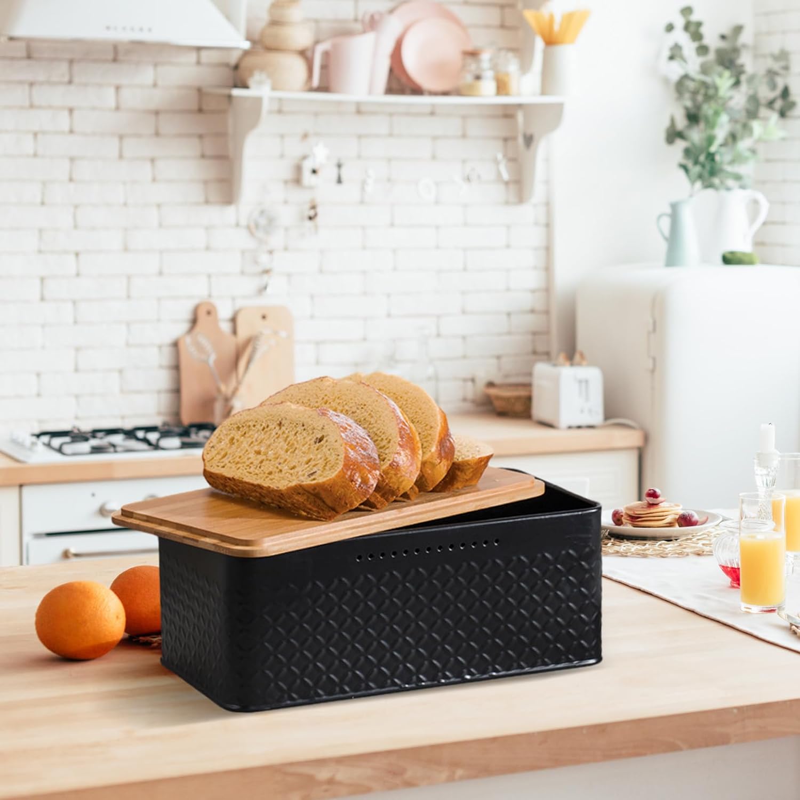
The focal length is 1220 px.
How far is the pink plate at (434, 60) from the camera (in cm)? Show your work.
Endpoints: (434, 17), (434, 93)
Real size ≈ 24.3 cm
Size in pixels = 93 - 17 = 76 px
Depth = focal length · real size / size in pixels = 1220 · 24.3 / 76 = 390.1 cm
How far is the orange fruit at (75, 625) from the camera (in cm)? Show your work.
Endpoints: (35, 620), (125, 620)
Real size ≈ 10.9 cm
Size in pixels = 125 - 35 = 90 px
Depth = focal length · real size / size in pixels = 1220 · 10.9 / 90 = 147.8 cm
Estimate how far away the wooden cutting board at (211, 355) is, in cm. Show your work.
Endpoints: (207, 301), (207, 423)
Real size ≈ 38.4 cm
Size in pixels = 423 - 301 = 122 px
Depth = focal length · real size / size in pixels = 1220 · 38.4 / 122 = 384.0 cm
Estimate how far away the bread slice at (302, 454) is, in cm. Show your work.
Endpoints: (211, 435), (377, 484)
Real size ≈ 19.6 cm
Size in pixels = √((377 - 211)² + (484 - 435)²) = 173 px
Depth = focal length · real size / size in pixels = 1220 · 19.6 / 173 = 138.2 cm
